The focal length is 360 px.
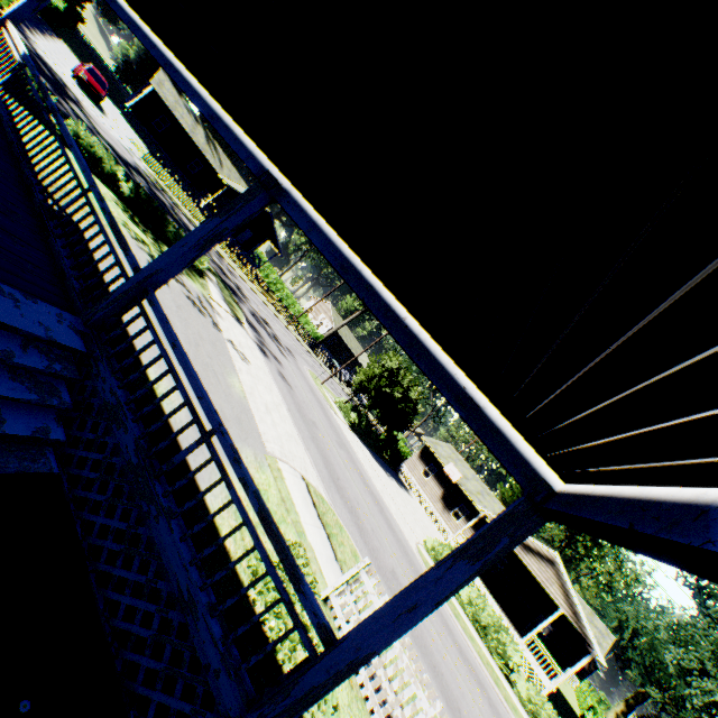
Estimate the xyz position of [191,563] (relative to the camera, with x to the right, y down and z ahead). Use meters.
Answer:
(-1.69, 2.07, 3.62)

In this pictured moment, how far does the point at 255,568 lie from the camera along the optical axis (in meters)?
6.38

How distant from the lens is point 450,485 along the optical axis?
3616 centimetres

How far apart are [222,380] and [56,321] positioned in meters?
6.92

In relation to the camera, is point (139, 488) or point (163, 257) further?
point (163, 257)

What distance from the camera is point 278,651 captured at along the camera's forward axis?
544cm

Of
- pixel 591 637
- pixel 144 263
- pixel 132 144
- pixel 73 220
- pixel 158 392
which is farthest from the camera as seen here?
pixel 132 144

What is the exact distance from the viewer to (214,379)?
10.7 meters

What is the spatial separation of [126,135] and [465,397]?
38879 millimetres

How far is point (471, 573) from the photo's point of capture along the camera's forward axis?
2.98m

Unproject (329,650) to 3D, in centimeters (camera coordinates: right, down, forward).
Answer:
(-25, 248, 306)

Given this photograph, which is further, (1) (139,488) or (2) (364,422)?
(2) (364,422)

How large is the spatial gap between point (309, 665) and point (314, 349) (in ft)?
147

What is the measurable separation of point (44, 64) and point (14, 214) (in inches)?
937

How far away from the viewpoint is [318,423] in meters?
19.5

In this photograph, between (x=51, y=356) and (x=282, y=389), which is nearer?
(x=51, y=356)

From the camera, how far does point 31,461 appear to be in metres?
3.86

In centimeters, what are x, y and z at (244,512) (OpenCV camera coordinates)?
(-117, 156, 365)

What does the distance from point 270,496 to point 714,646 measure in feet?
72.1

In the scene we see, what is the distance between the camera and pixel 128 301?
494cm

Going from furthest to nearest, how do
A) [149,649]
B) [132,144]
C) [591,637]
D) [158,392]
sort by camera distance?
[132,144] → [591,637] → [158,392] → [149,649]

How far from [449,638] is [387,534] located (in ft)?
14.3

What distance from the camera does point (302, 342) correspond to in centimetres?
4244
